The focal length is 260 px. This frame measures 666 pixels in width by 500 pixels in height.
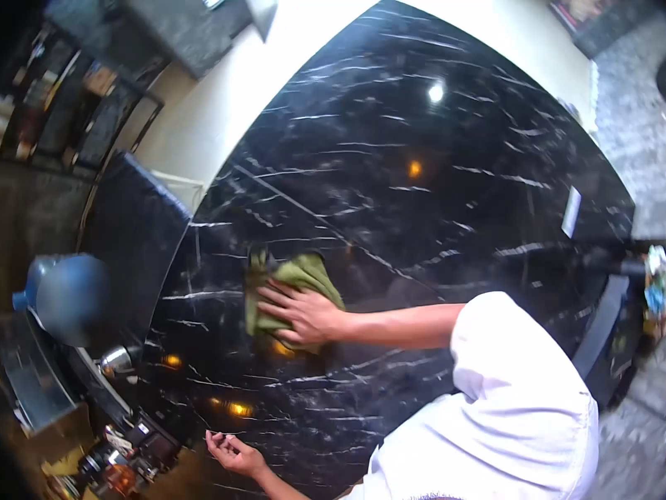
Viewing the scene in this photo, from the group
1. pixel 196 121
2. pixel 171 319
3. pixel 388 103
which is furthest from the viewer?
pixel 196 121

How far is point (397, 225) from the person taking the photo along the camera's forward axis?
1.734ft

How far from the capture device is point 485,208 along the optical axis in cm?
50.8

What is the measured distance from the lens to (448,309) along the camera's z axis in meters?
0.444

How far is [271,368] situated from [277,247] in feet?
0.926

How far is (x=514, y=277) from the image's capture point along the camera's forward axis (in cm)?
49.6

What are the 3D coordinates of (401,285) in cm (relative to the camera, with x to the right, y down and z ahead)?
(14.3, 7.5, 52.4)

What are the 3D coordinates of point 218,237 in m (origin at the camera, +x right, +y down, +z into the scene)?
(-0.273, -0.031, 0.566)

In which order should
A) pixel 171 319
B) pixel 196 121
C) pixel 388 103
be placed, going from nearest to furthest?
pixel 388 103
pixel 171 319
pixel 196 121

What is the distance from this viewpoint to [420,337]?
435mm

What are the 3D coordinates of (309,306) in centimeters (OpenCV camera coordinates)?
(-4.7, 11.4, 51.3)

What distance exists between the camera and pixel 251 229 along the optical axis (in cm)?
55.8

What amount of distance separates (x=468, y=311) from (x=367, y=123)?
17.78 inches

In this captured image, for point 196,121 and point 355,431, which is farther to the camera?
point 196,121

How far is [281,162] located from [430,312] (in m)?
0.444

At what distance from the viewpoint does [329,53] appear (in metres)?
0.532

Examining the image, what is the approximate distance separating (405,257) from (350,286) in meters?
0.132

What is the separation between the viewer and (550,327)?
484mm

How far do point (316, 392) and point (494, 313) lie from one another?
0.450 metres

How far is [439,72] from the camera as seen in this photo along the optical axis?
1.693ft

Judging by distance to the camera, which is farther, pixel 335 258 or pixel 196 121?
pixel 196 121

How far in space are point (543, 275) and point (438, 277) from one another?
30.8cm
